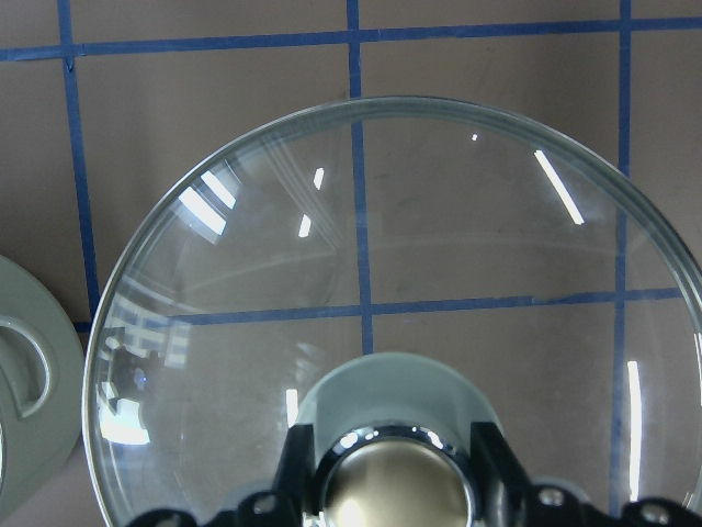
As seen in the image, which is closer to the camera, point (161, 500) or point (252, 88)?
point (161, 500)

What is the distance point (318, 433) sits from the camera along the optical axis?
14.7 centimetres

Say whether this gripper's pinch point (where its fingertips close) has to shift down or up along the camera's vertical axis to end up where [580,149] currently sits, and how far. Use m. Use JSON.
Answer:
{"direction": "up", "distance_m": 0.099}

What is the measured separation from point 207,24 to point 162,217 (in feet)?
0.959

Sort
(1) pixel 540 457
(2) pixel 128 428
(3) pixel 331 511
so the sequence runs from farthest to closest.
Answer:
1. (1) pixel 540 457
2. (2) pixel 128 428
3. (3) pixel 331 511

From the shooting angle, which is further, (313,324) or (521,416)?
(521,416)

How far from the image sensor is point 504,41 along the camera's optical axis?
43.5 centimetres

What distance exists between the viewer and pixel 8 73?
42.4 centimetres

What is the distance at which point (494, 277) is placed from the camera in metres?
0.461

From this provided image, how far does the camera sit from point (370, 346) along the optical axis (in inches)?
18.00

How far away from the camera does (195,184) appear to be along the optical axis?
0.656ft

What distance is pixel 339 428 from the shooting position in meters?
0.144

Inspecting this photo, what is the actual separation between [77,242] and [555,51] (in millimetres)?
449

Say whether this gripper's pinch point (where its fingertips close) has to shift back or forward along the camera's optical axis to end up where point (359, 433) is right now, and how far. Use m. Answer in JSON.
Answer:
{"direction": "back", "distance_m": 0.023}

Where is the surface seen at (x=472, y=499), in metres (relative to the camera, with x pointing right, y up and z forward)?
(0.030, -0.062, 0.132)

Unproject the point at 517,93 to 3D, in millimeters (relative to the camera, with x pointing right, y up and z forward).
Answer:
(139, 145, 441)

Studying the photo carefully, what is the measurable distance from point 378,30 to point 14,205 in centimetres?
35.0

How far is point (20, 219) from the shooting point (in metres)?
0.441

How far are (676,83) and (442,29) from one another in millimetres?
213

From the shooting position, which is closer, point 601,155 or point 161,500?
point 161,500

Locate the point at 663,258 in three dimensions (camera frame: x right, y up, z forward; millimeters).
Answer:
(110, 1, 182)

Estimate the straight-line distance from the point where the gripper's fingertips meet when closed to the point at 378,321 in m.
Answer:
0.302

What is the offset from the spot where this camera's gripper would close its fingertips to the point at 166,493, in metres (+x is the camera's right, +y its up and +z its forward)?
(-0.094, -0.041, 0.059)

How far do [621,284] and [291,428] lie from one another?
0.404 metres

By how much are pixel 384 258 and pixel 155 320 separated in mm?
205

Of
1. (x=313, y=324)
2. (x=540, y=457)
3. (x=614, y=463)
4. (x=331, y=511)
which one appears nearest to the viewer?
(x=331, y=511)

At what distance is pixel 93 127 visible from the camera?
1.420 feet
